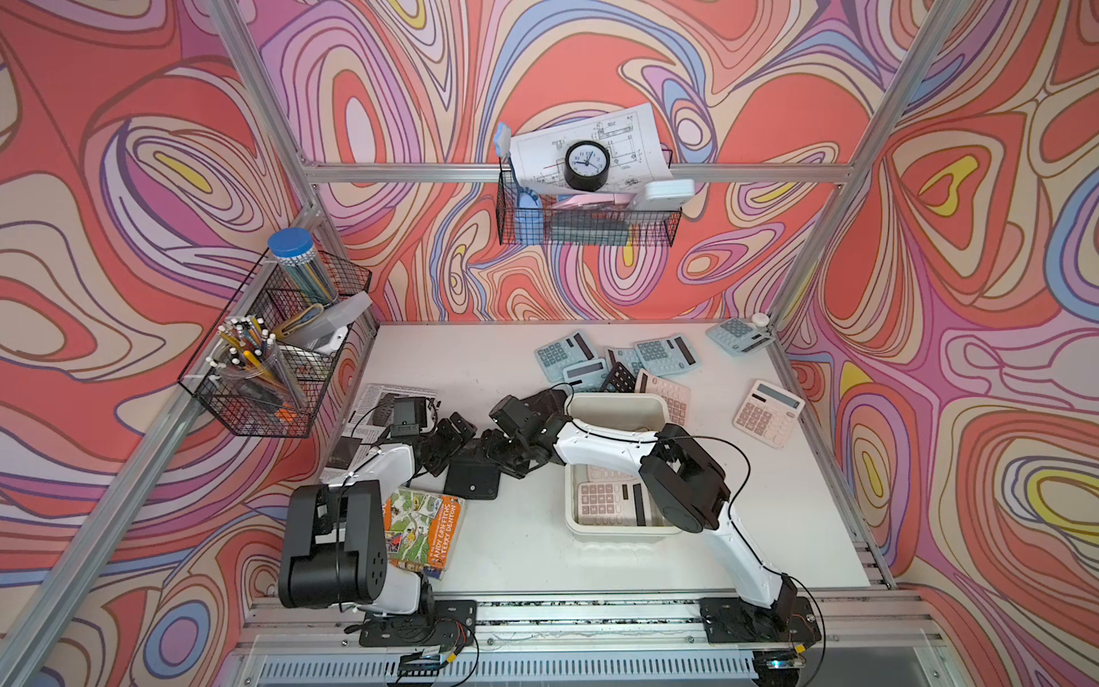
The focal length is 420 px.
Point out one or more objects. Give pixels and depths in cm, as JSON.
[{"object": "blue calculator", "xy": [660, 355], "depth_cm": 111.4}, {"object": "black round clock", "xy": [588, 162], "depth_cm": 79.9}, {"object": "clear cup of pencils", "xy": [246, 352], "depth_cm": 57.1}, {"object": "grey stapler in basket", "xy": [328, 332], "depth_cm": 73.4}, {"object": "white paper drawing sheet", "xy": [631, 139], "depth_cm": 84.2}, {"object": "blue calculator far corner", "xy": [735, 335], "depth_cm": 117.0}]
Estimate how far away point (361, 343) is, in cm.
121.5
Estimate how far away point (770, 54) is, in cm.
77.2
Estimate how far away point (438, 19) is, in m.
0.731
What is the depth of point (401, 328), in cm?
126.4
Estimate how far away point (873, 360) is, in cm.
87.5
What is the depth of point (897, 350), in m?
0.811
